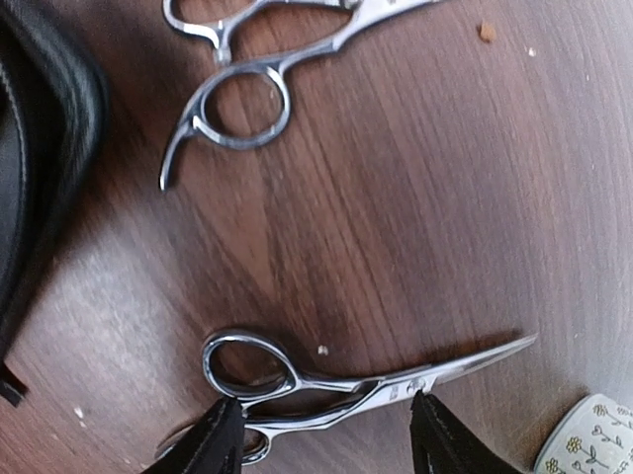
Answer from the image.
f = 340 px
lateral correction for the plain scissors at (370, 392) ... right
